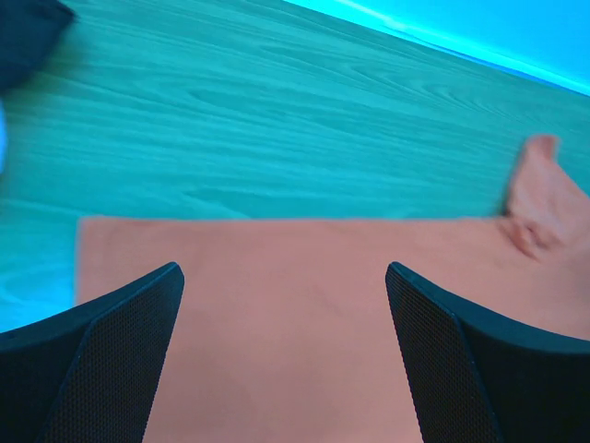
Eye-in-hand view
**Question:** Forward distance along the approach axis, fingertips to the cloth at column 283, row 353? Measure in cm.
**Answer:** 2 centimetres

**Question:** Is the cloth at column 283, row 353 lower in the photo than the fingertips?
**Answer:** yes

